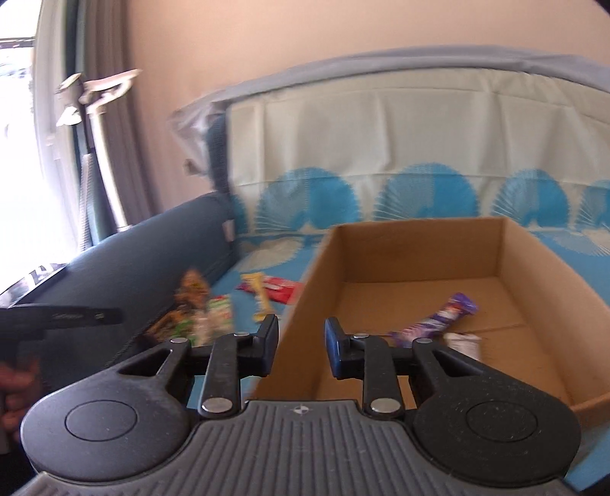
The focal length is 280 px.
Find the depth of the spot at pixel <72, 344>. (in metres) Roughly 0.262 m from the viewpoint.
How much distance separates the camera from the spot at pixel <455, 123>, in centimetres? 55.1 cm or so.
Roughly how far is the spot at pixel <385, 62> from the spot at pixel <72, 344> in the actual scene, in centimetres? Approximately 84.0 cm.
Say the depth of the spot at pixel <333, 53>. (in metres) Close to 0.687 m.
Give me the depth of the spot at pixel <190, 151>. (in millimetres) Around 764 mm.
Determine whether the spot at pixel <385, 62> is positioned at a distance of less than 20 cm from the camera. no
